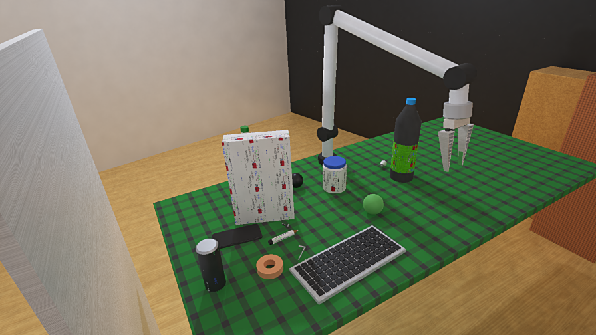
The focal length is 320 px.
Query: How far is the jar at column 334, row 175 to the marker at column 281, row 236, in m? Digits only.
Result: 0.304
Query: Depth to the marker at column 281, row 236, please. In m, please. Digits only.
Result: 0.957
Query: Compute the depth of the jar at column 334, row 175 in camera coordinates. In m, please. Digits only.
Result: 1.128
